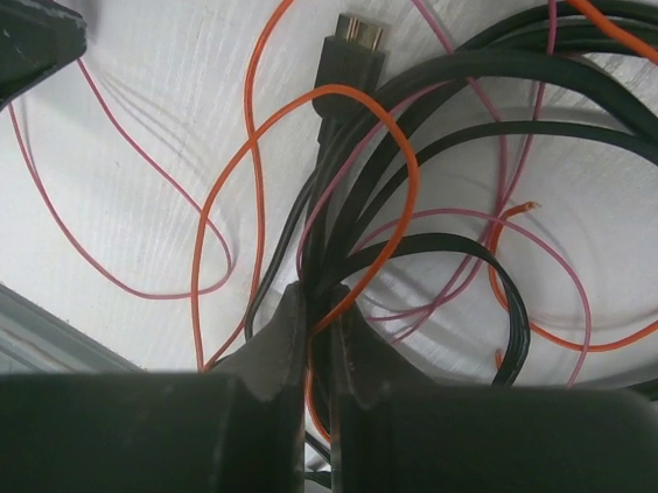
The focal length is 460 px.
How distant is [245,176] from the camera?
0.149 meters

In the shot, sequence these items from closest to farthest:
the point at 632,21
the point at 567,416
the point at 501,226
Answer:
the point at 567,416 < the point at 632,21 < the point at 501,226

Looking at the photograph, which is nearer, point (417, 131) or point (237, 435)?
point (237, 435)

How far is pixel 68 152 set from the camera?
0.164 meters

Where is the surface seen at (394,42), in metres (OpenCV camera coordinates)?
(0.017, -0.054, 0.118)

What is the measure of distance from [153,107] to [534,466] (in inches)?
5.86

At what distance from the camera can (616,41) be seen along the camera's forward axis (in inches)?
4.03

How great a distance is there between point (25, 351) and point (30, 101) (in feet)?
0.485

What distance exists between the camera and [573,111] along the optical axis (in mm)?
111

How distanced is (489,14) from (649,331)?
102mm

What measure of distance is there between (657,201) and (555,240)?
0.084ft

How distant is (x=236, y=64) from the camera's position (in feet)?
0.433

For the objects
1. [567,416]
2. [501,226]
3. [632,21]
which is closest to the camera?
[567,416]

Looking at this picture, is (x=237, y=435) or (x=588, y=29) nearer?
(x=237, y=435)

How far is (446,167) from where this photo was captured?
12.6cm

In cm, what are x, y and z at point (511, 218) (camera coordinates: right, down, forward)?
(5.2, -0.8, 12.8)

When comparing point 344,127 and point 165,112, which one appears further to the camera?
point 165,112

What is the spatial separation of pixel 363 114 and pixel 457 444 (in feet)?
0.326

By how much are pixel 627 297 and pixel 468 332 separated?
4.7 cm

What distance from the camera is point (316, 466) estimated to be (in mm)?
219

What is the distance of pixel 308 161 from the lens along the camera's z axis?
14.1cm

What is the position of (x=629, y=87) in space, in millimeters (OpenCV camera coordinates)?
(71, -38, 107)

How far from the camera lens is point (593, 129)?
10.8 centimetres
